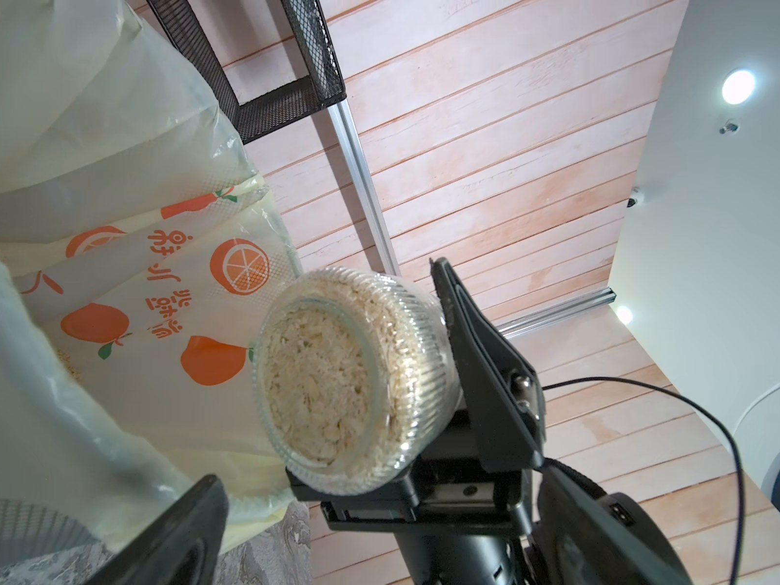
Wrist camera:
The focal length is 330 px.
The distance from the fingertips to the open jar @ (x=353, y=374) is 0.031 metres.
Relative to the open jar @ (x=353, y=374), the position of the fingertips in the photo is lower.
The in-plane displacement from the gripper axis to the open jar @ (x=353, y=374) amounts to 0.009 metres to the left and 0.025 metres up.
